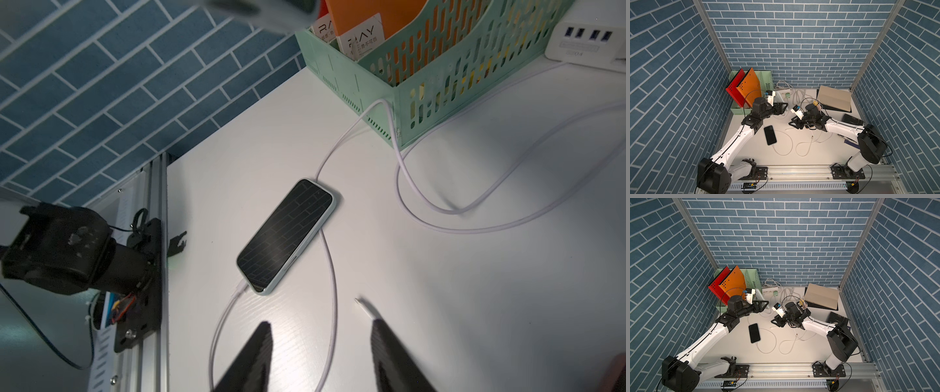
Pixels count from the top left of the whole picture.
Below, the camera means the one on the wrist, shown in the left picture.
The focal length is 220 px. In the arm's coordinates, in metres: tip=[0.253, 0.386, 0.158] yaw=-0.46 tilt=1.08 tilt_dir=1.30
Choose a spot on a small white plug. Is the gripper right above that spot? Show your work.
Small white plug: at (241, 290)
Going straight down, the gripper lands at: (367, 347)
Offset right in the picture ≈ -0.154 m
Offset up in the picture ≈ 0.059 m
Picture right, in the arm's axes = (cos(yaw), sin(yaw)) = (cos(-0.46), sin(-0.46)) = (0.896, -0.444)
Picture up, in the arm's axes = (-sin(yaw), cos(yaw)) = (0.444, 0.896)
Move = offset right × picture right + offset up × picture up = -0.154 × (0.896, -0.444) + 0.059 × (0.444, 0.896) = (-0.112, 0.121) m
Target = tip + move = (0.253, 0.386) + (-0.112, 0.121) = (0.141, 0.507) m
Distance to move = √((-0.112)² + 0.121²) = 0.165 m
Lined up (within 0.02 m)? 0.165 ≥ 0.02, so no
